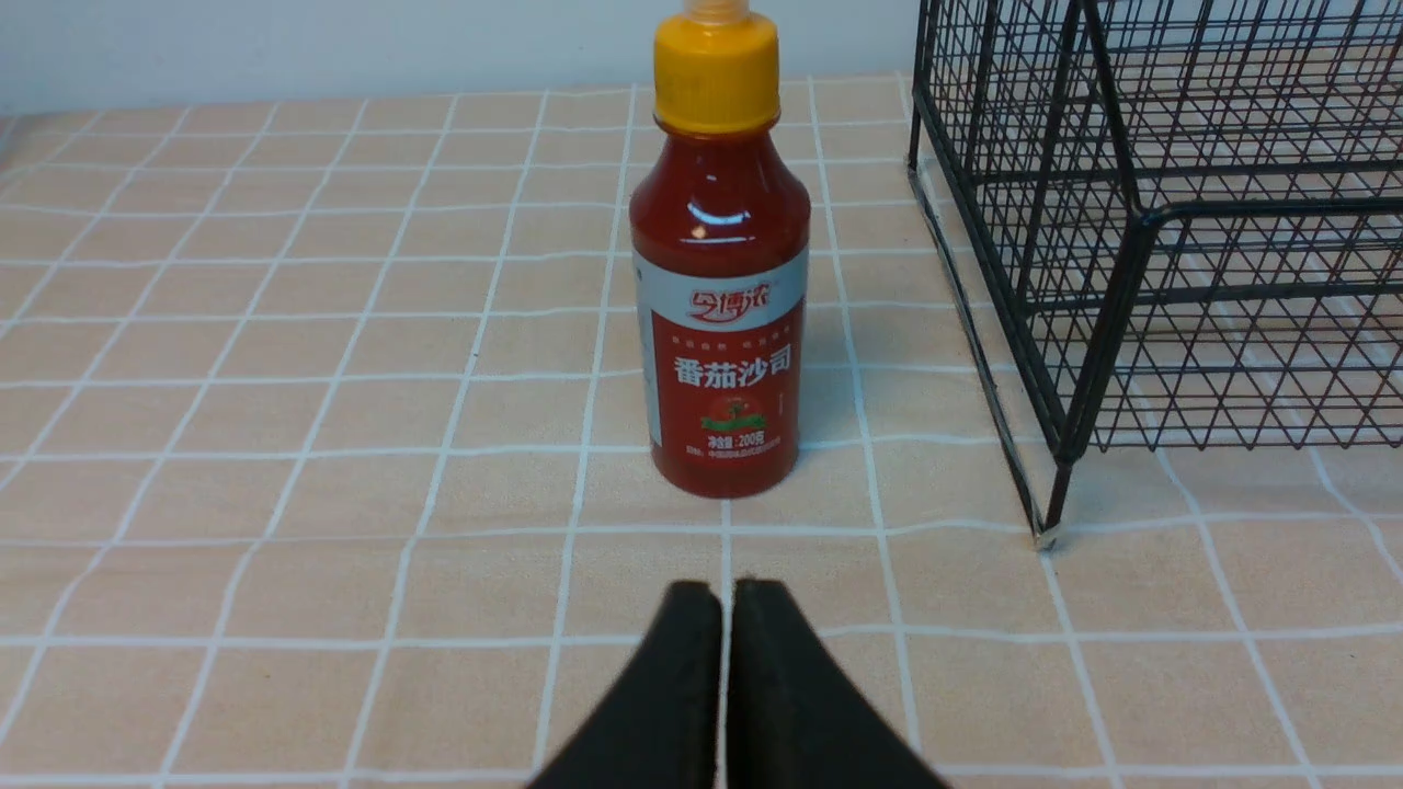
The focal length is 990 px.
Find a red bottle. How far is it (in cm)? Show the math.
Location: (718, 209)
Edge pixels: (634, 248), (807, 248)
Span in the image = 807 - 634 = 173 px
Physical span ≈ 4.7 cm
Distance from the camera = focal length * physical span / span in the image = 990 * 4.7 / 173 = 26.9 cm
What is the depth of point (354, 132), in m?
0.522
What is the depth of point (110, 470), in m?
0.335
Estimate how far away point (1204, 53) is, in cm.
56.0
